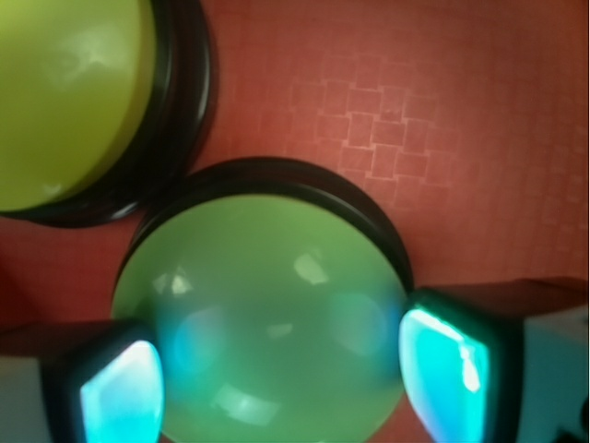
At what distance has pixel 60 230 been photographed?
0.319ft

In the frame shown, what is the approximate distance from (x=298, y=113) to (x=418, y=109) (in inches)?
1.43

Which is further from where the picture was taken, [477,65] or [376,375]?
[477,65]

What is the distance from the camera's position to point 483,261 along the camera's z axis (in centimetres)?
9.7

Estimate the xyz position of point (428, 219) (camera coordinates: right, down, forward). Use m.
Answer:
(0.047, -0.002, 0.095)

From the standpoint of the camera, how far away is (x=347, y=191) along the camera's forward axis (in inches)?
3.07

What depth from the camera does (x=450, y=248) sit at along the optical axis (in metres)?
0.10

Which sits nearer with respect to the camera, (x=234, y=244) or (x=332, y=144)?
(x=234, y=244)

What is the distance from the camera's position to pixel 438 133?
0.09 m

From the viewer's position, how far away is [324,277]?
0.210ft

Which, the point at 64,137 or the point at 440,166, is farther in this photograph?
the point at 440,166

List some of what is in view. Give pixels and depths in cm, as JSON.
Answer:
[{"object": "dome", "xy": [266, 314], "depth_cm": 6.5}]

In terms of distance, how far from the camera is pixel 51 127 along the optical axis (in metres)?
0.06

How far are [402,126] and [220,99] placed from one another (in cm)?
5.5

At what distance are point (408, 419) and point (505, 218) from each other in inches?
3.14

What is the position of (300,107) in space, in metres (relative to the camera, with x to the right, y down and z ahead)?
(0.006, -0.035, 0.090)

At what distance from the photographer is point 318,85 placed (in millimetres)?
89

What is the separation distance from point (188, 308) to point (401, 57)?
0.09 m
